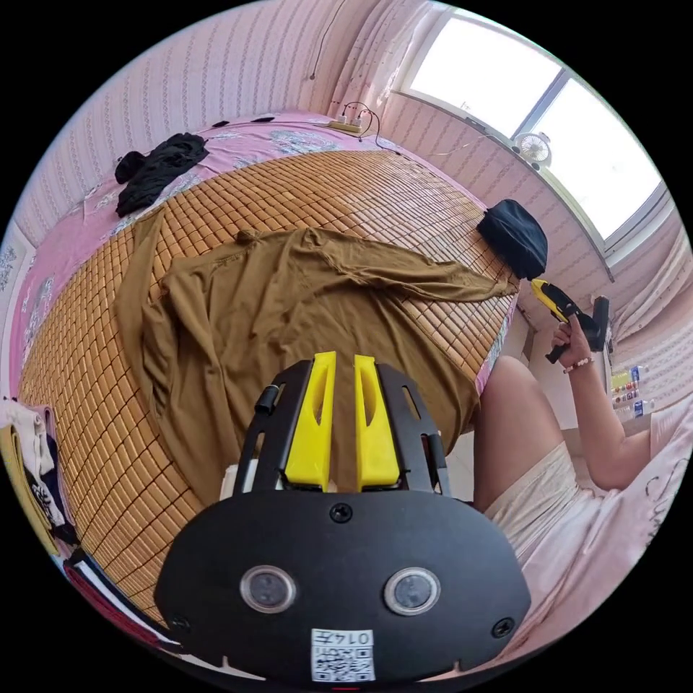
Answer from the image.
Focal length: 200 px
is the spot at (517, 259) nearer to camera compared to the spot at (478, 480) no
is the spot at (245, 363) nearer to camera compared to the spot at (483, 447) yes
is the spot at (274, 303) nearer to camera compared to the spot at (248, 376) no
Next, the distance between the spot at (259, 332) and the spot at (248, 376). Measure in millimetres. No need to be exact. Leave out the unit. 67
how far away is the spot at (259, 332) from the camera in this shot
Measure in millimetres. No need to be exact. Leave out the unit. 282
How far apart, point to point, are the spot at (245, 363) and the spot at (478, 480), in millimetres? No need to be exact. Leave out the unit. 483
